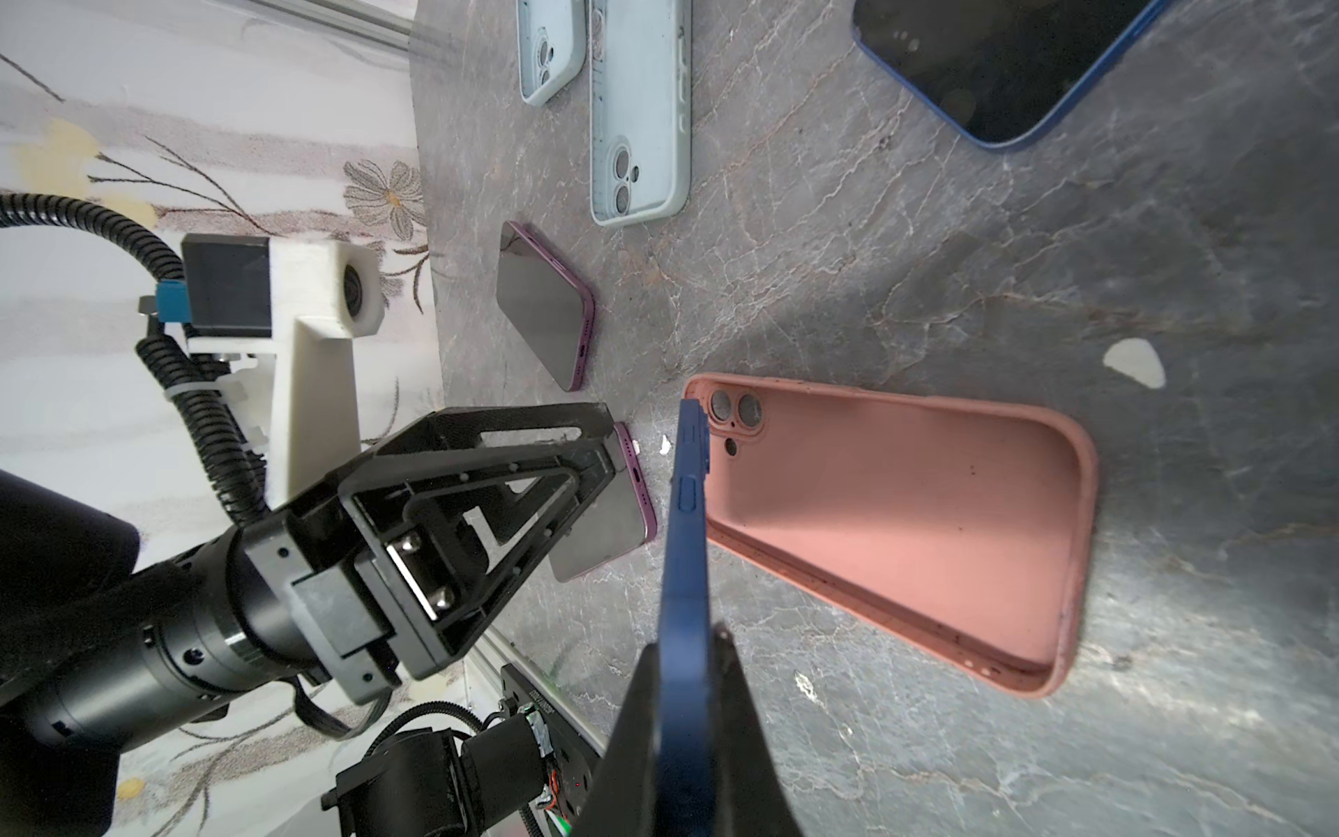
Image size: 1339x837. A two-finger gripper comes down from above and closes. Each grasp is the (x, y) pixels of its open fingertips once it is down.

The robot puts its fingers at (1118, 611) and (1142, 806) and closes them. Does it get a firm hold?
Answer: No

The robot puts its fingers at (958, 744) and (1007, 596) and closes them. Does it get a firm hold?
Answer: No

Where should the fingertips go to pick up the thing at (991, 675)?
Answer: [[825, 620], [829, 556]]

